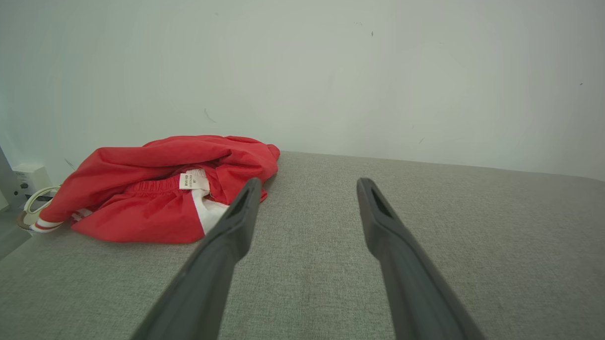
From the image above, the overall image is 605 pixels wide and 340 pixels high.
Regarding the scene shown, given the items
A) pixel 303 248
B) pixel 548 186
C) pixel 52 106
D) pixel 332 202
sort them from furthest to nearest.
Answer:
pixel 52 106, pixel 548 186, pixel 332 202, pixel 303 248

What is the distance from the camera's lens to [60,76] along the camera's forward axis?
58.7 cm

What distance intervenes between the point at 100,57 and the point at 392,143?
76.2 centimetres

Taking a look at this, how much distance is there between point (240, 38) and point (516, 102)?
0.69 metres

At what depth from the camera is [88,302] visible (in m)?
0.20

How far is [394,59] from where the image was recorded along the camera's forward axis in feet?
1.80

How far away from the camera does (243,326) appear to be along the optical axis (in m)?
0.19

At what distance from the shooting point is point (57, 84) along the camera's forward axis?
59.7 cm

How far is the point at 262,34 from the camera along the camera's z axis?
0.54 m

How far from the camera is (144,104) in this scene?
2.006 feet

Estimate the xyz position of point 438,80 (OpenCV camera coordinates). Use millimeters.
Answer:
(325, -214, 566)

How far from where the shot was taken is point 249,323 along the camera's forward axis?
0.627 ft

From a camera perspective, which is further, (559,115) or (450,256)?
(559,115)

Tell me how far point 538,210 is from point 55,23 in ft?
3.42

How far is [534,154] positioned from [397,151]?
0.38 metres

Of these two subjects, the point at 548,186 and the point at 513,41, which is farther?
the point at 513,41

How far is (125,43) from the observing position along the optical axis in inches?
21.76

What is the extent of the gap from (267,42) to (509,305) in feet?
1.95

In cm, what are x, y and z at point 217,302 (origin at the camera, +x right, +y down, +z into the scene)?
(-2.4, 3.7, 6.9)

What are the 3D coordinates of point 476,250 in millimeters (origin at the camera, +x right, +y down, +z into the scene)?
(188, 87, 261)

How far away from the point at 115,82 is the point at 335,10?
1.839 feet

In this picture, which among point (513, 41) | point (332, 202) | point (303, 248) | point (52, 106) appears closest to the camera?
point (303, 248)
